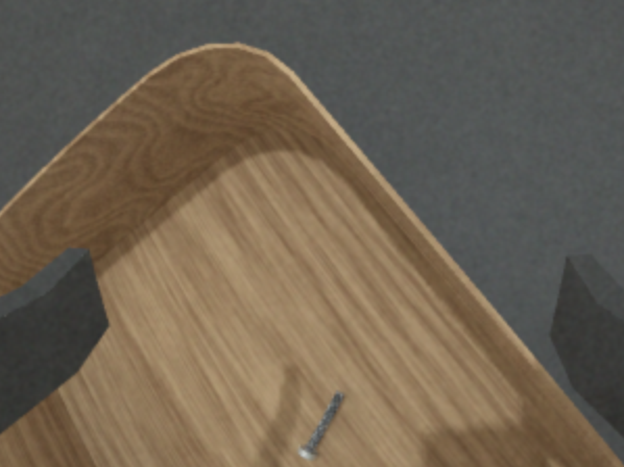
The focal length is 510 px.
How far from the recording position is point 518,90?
24.4cm

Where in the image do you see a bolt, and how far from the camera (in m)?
[320,428], 0.229 m

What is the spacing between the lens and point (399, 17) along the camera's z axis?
27.3 cm

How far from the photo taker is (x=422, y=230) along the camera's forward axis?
15.6cm

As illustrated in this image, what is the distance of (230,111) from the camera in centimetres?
24.8

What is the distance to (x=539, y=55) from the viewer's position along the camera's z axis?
244 mm

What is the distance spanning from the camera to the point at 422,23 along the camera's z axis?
0.268 meters

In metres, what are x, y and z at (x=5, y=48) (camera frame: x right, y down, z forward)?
(-0.273, -0.151, 0.374)

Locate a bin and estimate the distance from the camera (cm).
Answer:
[249, 372], 25.1 cm

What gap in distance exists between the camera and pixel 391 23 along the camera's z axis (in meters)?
0.273

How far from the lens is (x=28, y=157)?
332mm
